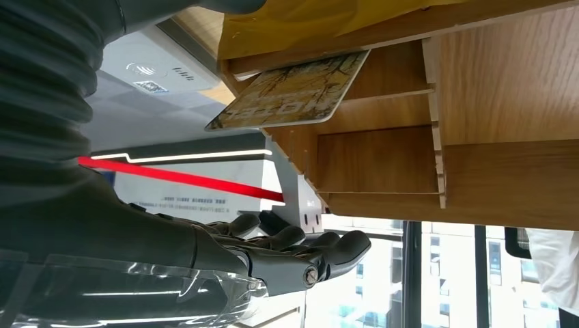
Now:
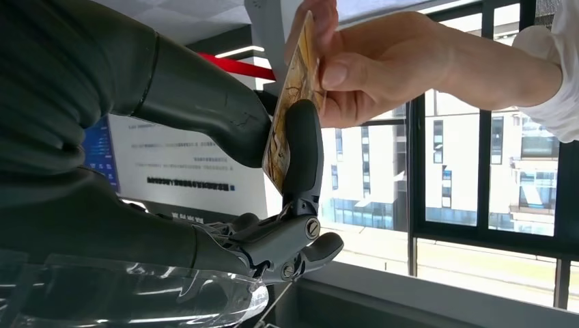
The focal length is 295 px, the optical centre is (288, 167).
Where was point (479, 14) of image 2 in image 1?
hidden
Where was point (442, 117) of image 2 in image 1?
[438, 235]
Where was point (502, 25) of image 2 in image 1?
hidden
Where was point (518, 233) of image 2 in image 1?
out of view
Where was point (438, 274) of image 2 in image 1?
out of view
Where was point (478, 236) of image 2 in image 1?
out of view
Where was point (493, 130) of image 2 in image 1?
[489, 251]
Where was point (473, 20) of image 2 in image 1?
hidden
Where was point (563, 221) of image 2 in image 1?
out of view
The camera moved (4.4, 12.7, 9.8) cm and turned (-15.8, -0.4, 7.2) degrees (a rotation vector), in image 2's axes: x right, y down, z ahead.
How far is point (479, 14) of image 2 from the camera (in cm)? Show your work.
Match in image 1: hidden, so can't triangulate
Estimated depth ≈ 265.9 cm
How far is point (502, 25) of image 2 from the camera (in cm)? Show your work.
Match in image 1: hidden, so can't triangulate
Estimated depth ≈ 260.9 cm
